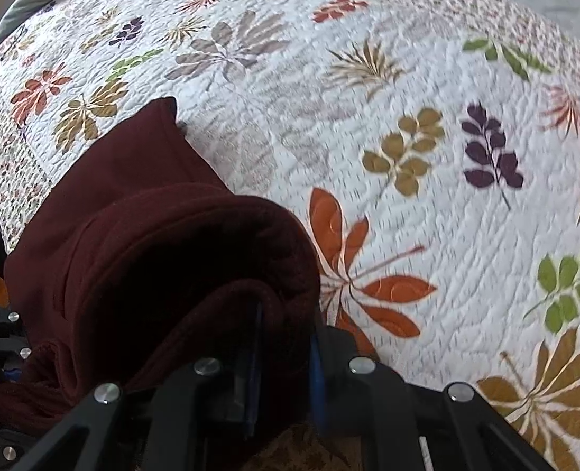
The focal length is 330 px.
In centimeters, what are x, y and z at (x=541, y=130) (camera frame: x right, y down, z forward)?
(22.5, -9.3, 21.5)

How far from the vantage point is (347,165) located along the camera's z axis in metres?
0.242

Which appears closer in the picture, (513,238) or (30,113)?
(513,238)

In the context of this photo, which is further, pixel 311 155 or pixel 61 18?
pixel 61 18

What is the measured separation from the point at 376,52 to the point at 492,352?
11.26 inches

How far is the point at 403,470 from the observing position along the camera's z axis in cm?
4.9

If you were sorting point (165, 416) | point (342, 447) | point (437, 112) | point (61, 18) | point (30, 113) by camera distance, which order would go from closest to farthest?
point (165, 416) → point (342, 447) → point (437, 112) → point (30, 113) → point (61, 18)

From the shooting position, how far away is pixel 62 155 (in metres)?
0.319

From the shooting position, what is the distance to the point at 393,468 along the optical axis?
0.050 meters

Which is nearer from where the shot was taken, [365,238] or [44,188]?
[365,238]

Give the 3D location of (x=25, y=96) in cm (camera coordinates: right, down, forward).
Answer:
(-47.9, -25.1, 40.3)

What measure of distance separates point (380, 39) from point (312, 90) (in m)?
0.107

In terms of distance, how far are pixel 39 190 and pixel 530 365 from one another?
507 millimetres

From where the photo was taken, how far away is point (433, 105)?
0.244 m

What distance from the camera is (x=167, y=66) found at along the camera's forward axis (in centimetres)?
35.0

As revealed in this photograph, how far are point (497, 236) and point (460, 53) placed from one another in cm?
20.4

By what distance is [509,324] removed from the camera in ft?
0.571

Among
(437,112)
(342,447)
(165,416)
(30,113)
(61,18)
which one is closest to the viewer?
(165,416)

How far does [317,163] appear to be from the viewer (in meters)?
0.248

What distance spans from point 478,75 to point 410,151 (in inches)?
4.98

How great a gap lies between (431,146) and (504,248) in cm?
9.7

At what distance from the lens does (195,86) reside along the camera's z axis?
1.035 feet

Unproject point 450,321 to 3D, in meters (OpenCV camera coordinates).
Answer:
(0.102, 0.054, 0.183)
